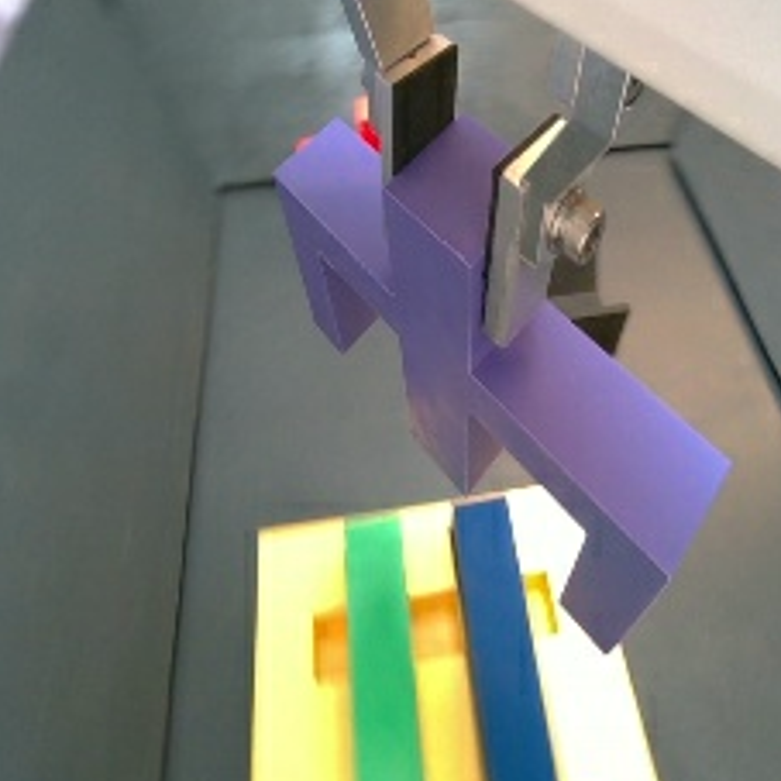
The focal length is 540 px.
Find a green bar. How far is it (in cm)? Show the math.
Position in the image: (397, 665)
Edge pixels: (353, 663), (412, 659)
Size in pixels = sqrt((412 - 353)^2 + (663 - 659)^2) = 59 px
Physical size ≈ 3.4 cm
Depth = focal length * physical size / size in pixels = 540 * 3.4 / 59 = 31.1 cm
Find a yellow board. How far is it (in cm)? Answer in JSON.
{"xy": [301, 700], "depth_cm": 32.6}
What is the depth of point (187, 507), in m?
0.443
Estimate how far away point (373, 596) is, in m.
0.328
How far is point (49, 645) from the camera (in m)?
0.324
